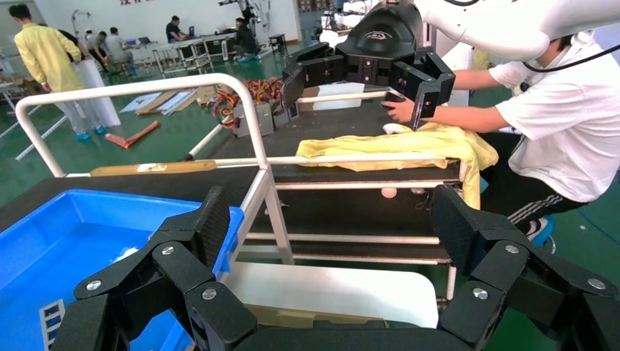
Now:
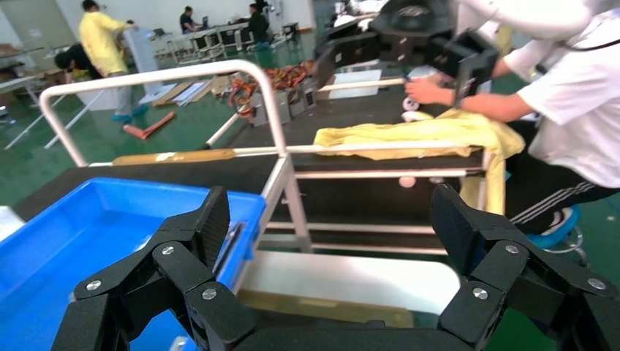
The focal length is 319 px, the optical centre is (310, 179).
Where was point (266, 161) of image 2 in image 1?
[247, 172]
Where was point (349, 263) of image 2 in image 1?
[330, 274]
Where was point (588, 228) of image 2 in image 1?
[561, 238]
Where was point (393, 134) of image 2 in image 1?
[374, 146]
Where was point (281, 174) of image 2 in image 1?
[262, 185]
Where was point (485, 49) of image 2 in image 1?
[442, 73]
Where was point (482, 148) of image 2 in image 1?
[459, 161]
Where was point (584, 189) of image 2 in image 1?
[553, 201]
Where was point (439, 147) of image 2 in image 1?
[418, 159]
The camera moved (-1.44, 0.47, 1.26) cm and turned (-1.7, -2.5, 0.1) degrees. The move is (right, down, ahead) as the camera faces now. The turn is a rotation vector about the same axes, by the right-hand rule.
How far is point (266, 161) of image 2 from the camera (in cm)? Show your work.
Match in image 1: (247, 172)
Lens distortion: small
With the camera's turn undone = (247, 172) rotated by (1.7, 2.5, -0.1) degrees = (261, 163)
Parallax in x = 261 - 266 = -5 px, too small to triangulate
Depth ≈ 78.7 cm
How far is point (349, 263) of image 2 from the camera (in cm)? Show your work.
Match in image 1: (330, 274)
Lens distortion: small
With the camera's turn undone = (330, 274) rotated by (1.7, 2.5, -0.1) degrees = (344, 264)
Parallax in x = 344 - 349 = -5 px, too small to triangulate
Depth ≈ 75.5 cm
